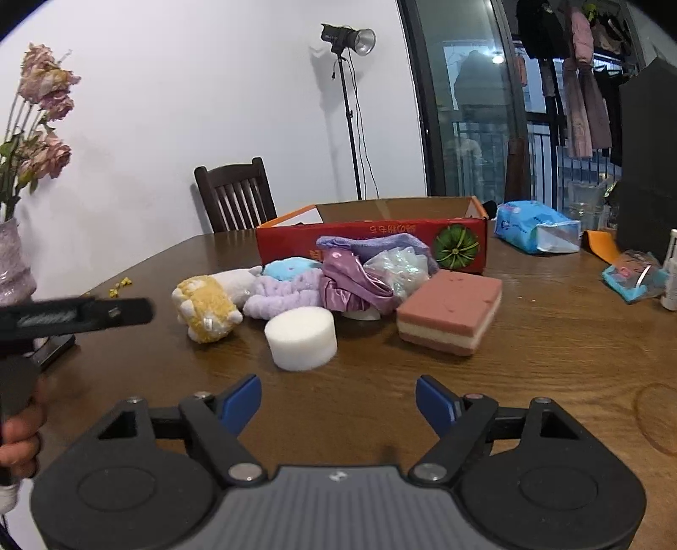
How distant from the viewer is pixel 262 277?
357mm

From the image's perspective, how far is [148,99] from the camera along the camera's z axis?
70.0cm

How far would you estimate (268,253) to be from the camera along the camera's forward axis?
1.497 feet

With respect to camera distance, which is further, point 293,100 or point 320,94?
point 320,94

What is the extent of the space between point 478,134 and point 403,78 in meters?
0.591

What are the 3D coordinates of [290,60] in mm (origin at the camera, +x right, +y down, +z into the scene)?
(-280, -1383, 1361)

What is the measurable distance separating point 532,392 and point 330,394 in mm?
147

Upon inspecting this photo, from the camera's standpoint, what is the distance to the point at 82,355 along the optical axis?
327mm

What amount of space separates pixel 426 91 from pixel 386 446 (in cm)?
203.6

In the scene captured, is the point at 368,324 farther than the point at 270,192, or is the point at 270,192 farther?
the point at 270,192

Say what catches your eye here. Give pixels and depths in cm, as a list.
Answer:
- bench [550, 360]: 20.9 cm

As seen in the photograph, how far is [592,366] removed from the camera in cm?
18.9

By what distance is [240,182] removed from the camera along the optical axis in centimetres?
113.2

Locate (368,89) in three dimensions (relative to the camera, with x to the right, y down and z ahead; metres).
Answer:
(0.175, -1.321, 1.591)

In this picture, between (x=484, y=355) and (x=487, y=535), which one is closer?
(x=487, y=535)

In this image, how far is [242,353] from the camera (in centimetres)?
28.9

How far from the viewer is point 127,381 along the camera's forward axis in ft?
0.865

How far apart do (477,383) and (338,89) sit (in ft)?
6.736
